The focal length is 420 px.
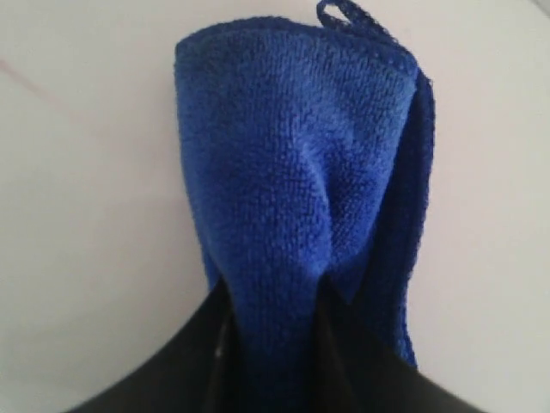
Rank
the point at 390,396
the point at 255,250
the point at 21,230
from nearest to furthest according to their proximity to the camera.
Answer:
the point at 390,396 → the point at 255,250 → the point at 21,230

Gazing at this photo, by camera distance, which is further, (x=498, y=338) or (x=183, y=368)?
(x=498, y=338)

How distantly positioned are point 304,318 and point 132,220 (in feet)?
0.231

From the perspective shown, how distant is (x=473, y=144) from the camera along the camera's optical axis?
0.534 ft

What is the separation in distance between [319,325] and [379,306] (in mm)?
53

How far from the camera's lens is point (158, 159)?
13.8cm

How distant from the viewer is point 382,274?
0.443 feet

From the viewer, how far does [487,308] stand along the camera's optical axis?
0.160 metres

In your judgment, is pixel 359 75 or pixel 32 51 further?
pixel 32 51

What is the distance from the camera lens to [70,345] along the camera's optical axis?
0.129 metres

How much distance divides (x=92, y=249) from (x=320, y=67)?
0.089m

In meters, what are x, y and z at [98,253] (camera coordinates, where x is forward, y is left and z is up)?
(0.133, 0.055, -0.020)

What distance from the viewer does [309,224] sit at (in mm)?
94

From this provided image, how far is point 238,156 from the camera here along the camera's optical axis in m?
0.093

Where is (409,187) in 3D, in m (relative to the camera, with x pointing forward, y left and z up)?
(0.140, -0.045, 0.000)

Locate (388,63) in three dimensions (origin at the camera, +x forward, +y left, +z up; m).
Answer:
(0.106, -0.029, 0.031)

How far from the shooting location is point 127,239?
0.135 metres

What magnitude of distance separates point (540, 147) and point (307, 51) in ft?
0.396

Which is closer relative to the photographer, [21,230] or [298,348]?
[298,348]

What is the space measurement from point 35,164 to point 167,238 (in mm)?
46

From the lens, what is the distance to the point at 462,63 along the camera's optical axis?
0.539ft

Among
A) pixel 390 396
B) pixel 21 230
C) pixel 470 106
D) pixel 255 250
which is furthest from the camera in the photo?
pixel 470 106

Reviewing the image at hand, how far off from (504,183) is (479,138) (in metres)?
0.020
